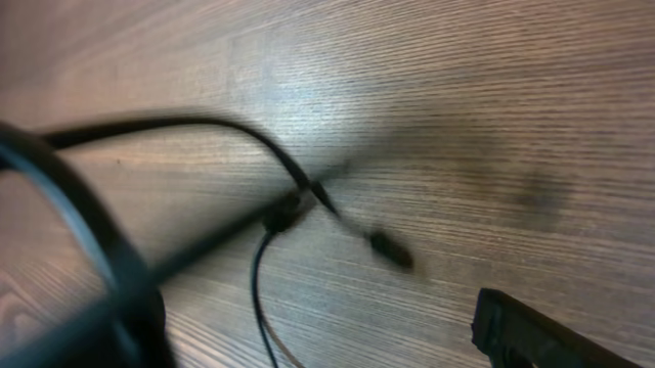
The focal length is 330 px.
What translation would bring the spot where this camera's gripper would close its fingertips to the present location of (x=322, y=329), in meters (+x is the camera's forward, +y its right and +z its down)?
(0.108, -0.001, 0.055)

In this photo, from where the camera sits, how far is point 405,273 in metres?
0.176

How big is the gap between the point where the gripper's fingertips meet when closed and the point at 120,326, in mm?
50

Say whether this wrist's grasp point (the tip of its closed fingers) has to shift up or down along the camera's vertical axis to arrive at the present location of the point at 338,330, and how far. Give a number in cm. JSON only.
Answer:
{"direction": "down", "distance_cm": 5.3}

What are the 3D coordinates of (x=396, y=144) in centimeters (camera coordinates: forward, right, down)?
(18.0, 3.9, -2.1)

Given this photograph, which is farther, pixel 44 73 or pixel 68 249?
pixel 44 73

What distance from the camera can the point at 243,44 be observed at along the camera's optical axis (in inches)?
9.46

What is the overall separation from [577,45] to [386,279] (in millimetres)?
140

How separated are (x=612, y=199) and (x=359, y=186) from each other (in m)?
0.112

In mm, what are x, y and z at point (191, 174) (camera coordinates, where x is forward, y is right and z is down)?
(268, -107, -7)

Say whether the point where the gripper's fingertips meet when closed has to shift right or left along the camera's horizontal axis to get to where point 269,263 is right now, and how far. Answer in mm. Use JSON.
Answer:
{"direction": "left", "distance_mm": 37}

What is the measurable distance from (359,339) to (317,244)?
0.195ft

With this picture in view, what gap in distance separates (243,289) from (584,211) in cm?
20.5

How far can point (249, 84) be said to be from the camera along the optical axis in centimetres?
23.7

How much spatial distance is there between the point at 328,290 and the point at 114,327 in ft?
0.462

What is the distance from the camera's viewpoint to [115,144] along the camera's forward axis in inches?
13.01

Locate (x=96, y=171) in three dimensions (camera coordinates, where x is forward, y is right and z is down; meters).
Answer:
(0.349, -0.241, -0.013)

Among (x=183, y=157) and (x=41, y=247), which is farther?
(x=41, y=247)

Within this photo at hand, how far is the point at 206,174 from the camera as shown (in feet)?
0.849

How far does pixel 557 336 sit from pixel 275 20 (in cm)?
22.7

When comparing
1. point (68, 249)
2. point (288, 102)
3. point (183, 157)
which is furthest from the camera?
point (68, 249)

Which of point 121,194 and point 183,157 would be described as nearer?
point 183,157

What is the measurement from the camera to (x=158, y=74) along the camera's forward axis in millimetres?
294

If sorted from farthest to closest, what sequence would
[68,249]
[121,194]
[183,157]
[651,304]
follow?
[68,249] → [121,194] → [183,157] → [651,304]

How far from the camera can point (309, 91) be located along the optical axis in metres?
0.210

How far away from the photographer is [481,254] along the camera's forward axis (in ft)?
0.516

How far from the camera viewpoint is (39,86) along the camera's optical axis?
43.2cm
